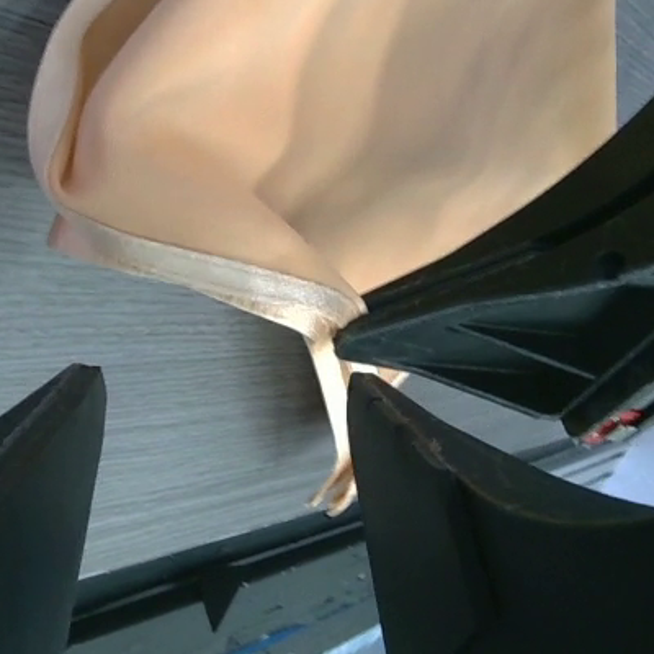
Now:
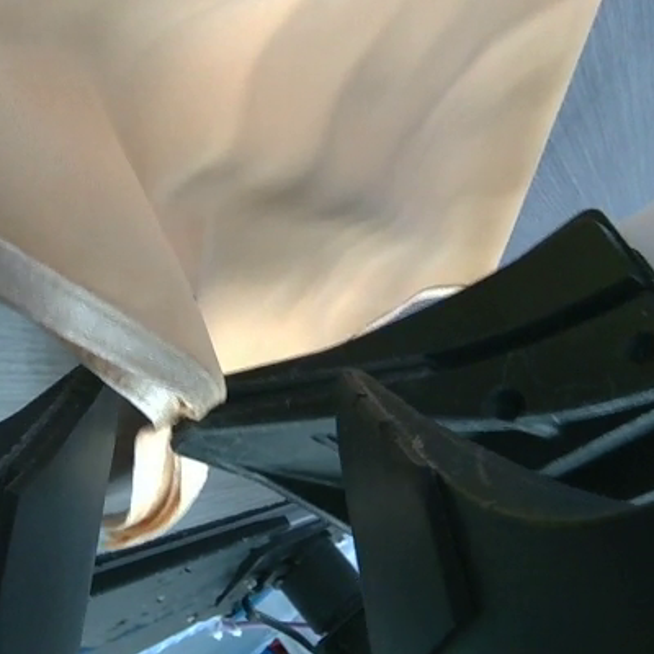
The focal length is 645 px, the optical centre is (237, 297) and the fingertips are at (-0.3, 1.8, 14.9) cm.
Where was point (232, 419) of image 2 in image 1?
[374, 323]
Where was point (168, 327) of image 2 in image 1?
[292, 267]
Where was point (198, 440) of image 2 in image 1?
[352, 345]
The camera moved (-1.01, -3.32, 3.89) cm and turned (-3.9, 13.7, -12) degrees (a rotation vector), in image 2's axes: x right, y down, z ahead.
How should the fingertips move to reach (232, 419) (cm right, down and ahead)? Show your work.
In image 1: (374, 323)
Lens distortion: small
With the camera's turn undone = (374, 323) rotated by (3.9, -13.7, 12) degrees = (215, 290)
Shift in y = 290 - 419 = -129 px
Pixels from centre = 290 - 297 = -7 px
Depth = (focal length · move down - pixels from centre · move ahead) / shift = (645 · (-3.32) - (-7) · 3.89) / (-129) = (-2141.4 - (-27.23)) / (-129) = -2114.17 / (-129) = 16.4 cm
Right of the camera = (x - centre x) · depth / focal length = (232 - 237) · 16.4 / 645 = -0.1 cm
Down from the camera = (y - centre y) · depth / focal length = (419 - 297) · 16.4 / 645 = 3.1 cm
Offset = (right, down, depth) - fingertips = (-0.1, 3.1, 16.4) - (-0.3, 1.8, 14.9) = (0.2, 1.3, 1.5) cm
If I closed now, would that point be between the fingertips? no
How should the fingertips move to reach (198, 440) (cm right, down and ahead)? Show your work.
In image 1: (352, 345)
Lens distortion: small
With the camera's turn undone = (352, 345) rotated by (3.9, -13.7, 12) degrees = (190, 307)
Shift in y = 307 - 440 = -133 px
Pixels from centre = 307 - 297 = 10 px
Depth = (focal length · move down - pixels from centre · move ahead) / shift = (645 · (-3.32) - 10 · 3.89) / (-133) = (-2141.4 - 38.9) / (-133) = -2180.3 / (-133) = 16.4 cm
Right of the camera = (x - centre x) · depth / focal length = (198 - 237) · 16.4 / 645 = -1.0 cm
Down from the camera = (y - centre y) · depth / focal length = (440 - 297) · 16.4 / 645 = 3.6 cm
Offset = (right, down, depth) - fingertips = (-1.0, 3.6, 16.4) - (-0.3, 1.8, 14.9) = (-0.7, 1.8, 1.5) cm
If I closed now, would that point be between the fingertips? no
